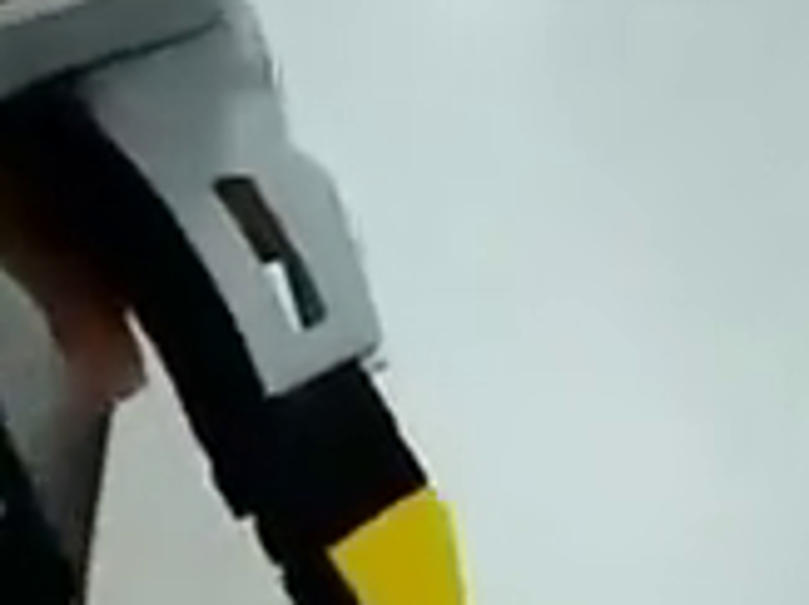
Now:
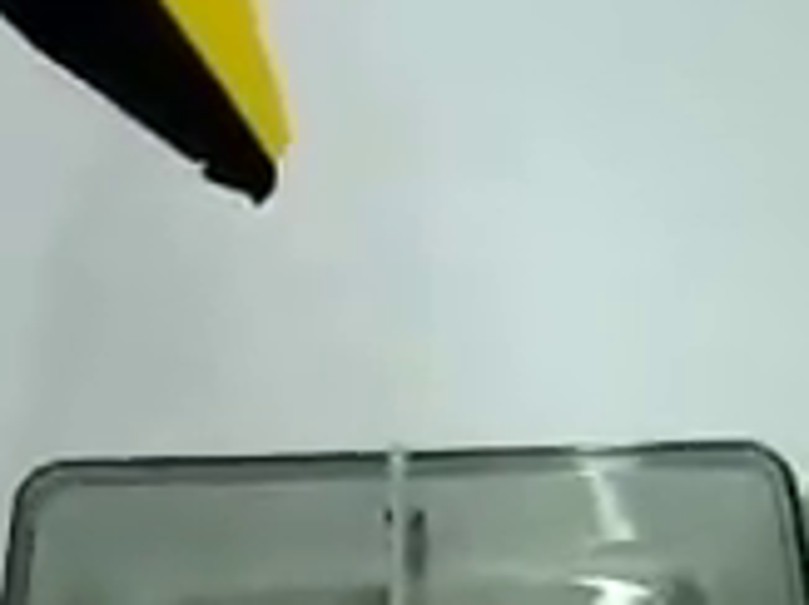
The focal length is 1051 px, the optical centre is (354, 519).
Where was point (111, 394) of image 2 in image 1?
hidden
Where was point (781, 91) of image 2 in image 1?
[783, 342]
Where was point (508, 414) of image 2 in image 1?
[591, 602]
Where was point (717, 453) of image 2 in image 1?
out of view
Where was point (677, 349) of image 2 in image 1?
[704, 553]
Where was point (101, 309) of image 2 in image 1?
hidden
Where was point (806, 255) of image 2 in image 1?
[795, 477]
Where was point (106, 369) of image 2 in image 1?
hidden
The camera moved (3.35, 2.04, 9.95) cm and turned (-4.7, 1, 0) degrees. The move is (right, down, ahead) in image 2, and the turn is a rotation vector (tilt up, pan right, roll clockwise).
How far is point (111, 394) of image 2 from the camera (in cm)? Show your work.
Same point in image 1: hidden, so can't triangulate
Estimated depth ≈ 21.6 cm
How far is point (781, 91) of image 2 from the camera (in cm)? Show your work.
Same point in image 1: (783, 342)
Lens distortion: too large to triangulate
Estimated depth ≈ 23.7 cm
